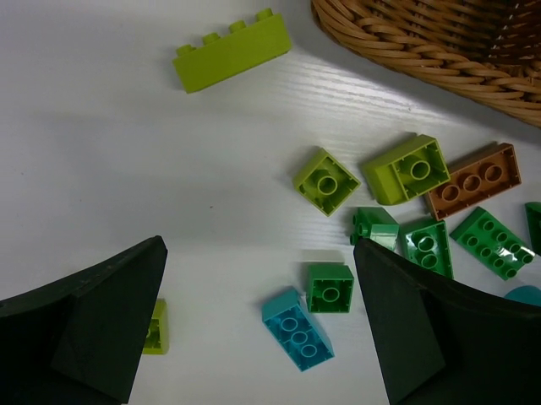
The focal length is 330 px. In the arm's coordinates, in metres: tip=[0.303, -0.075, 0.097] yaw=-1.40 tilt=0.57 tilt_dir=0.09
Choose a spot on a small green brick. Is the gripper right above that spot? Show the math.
Small green brick: at (324, 180)
Where the gripper would land: (256, 190)
Error right in the image ≈ 0.045 m
Error up in the image ≈ 0.010 m
Image right, in the arm's axes = (cos(yaw), sin(yaw)) = (cos(-1.40), sin(-1.40)) = (0.170, -0.985)
Image up, in the arm's axes = (-sin(yaw), cos(yaw)) = (0.985, 0.170)
Move = error right * image right + error up * image up = 0.045 * (0.170, -0.985) + 0.010 * (0.985, 0.170) = (0.018, -0.043) m
Goal = tip + move = (0.303, -0.075) + (0.018, -0.043) = (0.321, -0.118) m
Distance to move = sqrt(0.018^2 + (-0.043)^2) = 0.047 m
Lined up (within 0.02 m)? 0.047 >= 0.02, so no
